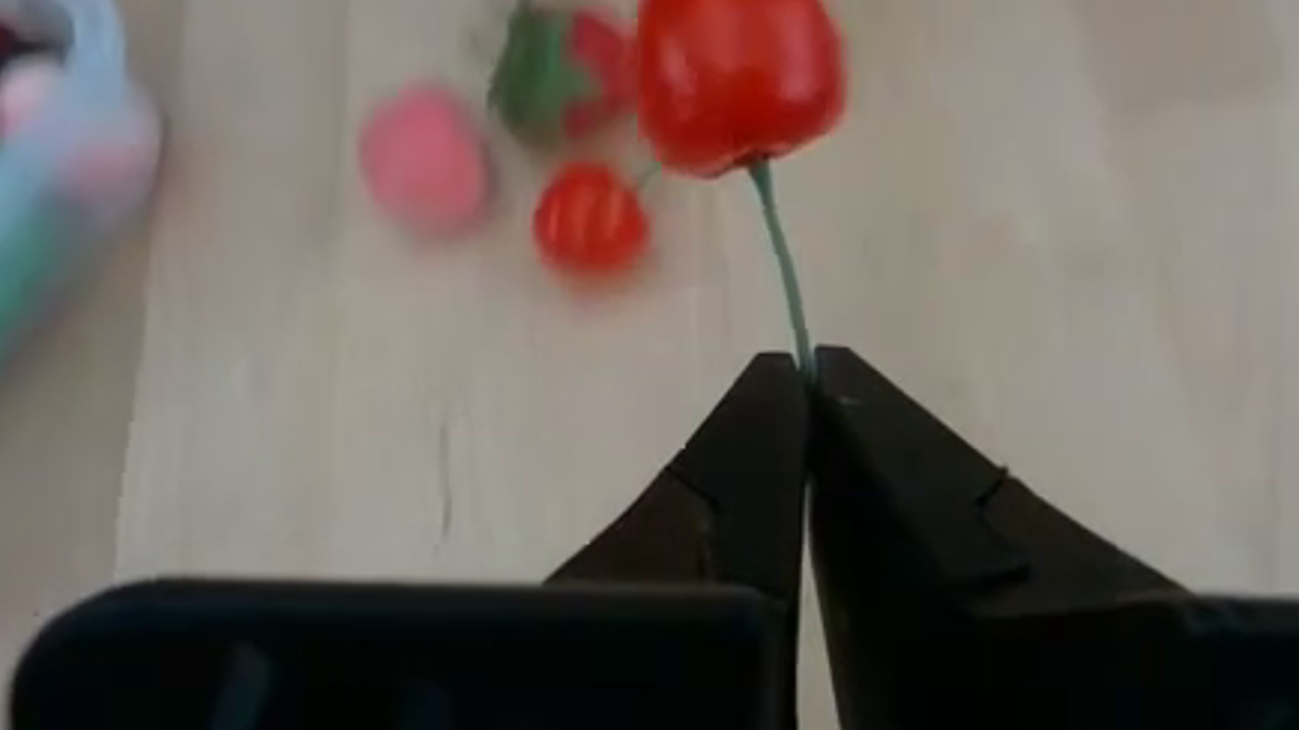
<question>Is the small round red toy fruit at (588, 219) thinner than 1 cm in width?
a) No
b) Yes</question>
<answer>a</answer>
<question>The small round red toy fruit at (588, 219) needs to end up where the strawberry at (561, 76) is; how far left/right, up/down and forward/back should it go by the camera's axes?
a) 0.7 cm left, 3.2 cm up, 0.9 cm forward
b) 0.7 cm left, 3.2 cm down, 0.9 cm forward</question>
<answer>a</answer>
